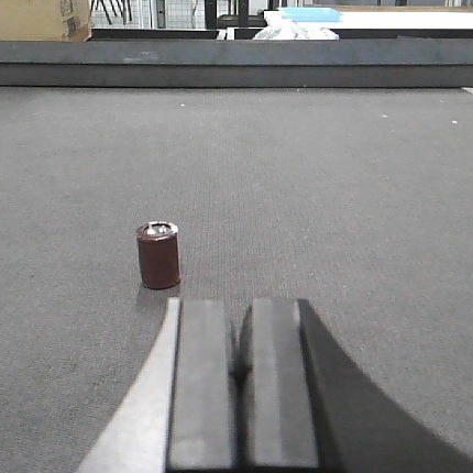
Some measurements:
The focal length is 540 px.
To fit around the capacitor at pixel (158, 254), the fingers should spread 2.8 cm.
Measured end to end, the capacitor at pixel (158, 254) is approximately 5.0 cm.
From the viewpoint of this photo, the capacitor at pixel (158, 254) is 38.6 cm away.
